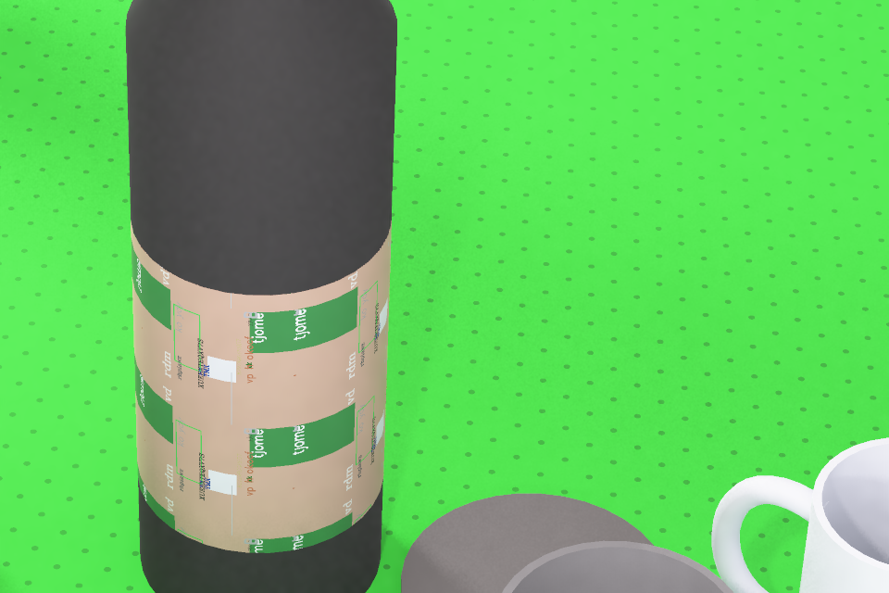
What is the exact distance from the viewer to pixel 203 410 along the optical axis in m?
1.163

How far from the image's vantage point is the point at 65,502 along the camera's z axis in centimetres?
127.5

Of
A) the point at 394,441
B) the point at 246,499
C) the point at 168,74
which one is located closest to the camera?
the point at 168,74

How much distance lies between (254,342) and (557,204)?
31.4cm

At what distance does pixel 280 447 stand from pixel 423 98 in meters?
0.346

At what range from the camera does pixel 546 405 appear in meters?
1.328

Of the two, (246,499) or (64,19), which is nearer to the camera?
(246,499)

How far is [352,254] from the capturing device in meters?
1.133

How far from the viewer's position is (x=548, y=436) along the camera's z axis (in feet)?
4.310

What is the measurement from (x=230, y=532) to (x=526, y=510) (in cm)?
13.2

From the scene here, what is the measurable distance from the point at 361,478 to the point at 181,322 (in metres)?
0.099

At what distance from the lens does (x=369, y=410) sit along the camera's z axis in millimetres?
1187

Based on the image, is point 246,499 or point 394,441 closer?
point 246,499

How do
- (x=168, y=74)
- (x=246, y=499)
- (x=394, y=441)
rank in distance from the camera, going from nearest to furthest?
(x=168, y=74)
(x=246, y=499)
(x=394, y=441)

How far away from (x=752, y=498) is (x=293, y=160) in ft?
0.682

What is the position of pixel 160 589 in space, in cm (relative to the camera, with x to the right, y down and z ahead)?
(-10.2, 10.5, 123.4)

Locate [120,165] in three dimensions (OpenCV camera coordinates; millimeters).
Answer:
(-135, -55, 1439)

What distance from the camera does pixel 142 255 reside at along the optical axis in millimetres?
1146

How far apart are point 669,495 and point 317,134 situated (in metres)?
0.266

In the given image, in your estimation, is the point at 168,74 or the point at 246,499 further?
the point at 246,499

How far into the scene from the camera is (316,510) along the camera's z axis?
1194mm

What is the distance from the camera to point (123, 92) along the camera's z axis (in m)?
1.480

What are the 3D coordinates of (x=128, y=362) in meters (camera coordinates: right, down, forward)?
(-0.123, 0.026, 1.339)
